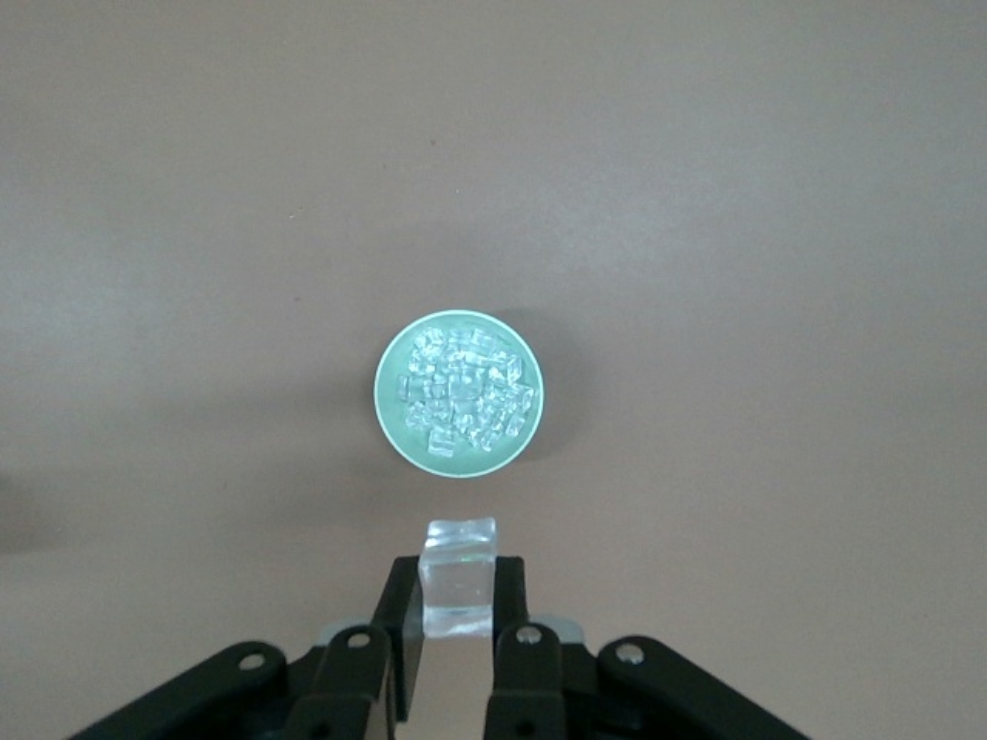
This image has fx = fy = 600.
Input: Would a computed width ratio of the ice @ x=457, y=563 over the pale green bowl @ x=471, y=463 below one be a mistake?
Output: no
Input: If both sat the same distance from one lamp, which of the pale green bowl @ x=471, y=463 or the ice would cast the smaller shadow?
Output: the ice
